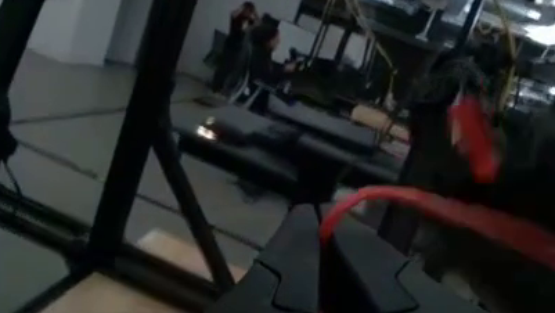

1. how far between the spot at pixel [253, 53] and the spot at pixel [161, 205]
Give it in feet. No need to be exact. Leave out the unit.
8
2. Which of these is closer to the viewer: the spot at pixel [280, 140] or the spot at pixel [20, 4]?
spot at pixel [20, 4]
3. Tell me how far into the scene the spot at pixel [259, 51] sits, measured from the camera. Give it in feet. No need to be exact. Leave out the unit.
15
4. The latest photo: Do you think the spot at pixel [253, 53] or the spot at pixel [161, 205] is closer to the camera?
spot at pixel [161, 205]
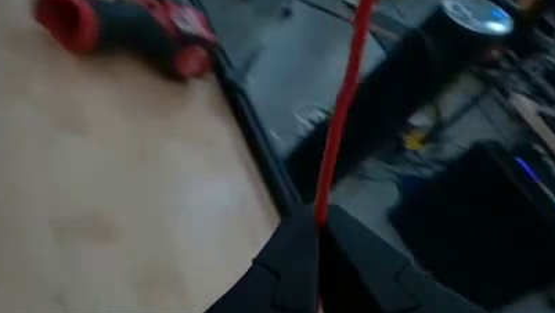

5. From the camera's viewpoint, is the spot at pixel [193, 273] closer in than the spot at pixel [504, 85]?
yes
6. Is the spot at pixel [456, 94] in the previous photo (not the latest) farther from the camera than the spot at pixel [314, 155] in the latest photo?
no
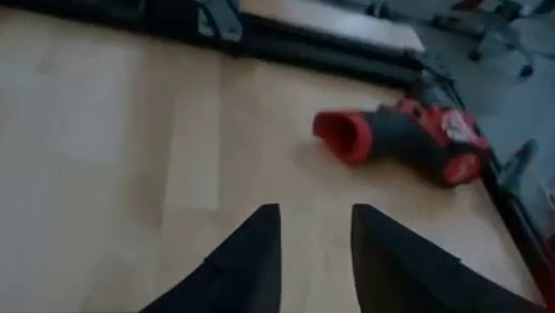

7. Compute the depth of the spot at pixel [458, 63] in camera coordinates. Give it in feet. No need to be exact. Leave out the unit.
9
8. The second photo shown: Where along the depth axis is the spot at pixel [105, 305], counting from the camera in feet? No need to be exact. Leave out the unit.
1
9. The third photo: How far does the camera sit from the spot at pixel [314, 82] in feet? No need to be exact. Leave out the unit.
2
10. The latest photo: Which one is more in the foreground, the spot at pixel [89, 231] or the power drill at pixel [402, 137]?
spot at pixel [89, 231]
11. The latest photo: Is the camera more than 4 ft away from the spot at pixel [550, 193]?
yes
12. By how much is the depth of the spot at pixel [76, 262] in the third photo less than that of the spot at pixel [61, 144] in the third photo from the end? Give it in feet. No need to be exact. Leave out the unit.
9
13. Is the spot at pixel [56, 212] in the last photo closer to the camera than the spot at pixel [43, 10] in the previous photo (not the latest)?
yes
